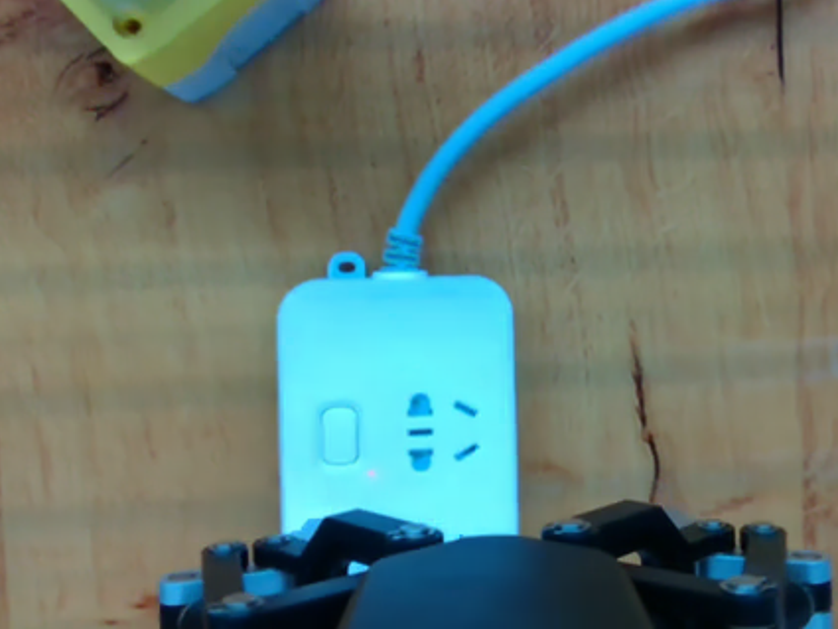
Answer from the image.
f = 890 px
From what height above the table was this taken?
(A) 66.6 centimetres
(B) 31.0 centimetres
B
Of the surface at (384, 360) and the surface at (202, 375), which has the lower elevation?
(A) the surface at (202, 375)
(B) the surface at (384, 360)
A
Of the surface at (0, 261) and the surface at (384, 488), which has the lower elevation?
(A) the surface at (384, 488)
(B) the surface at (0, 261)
B
